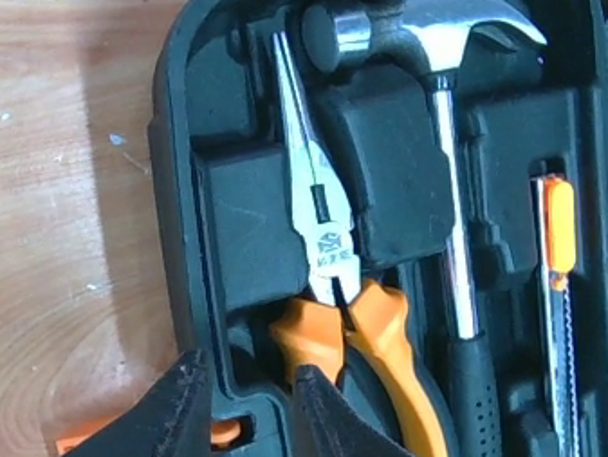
Straight-line distance, gripper fingertips to the thin driver @ <554, 232>? (in inches)
Answer:
4.8 inches
does the open tool case @ <181, 152> fall within 5 inches of gripper tips
Write 1 for yes and 0 for no.
Answer:
1
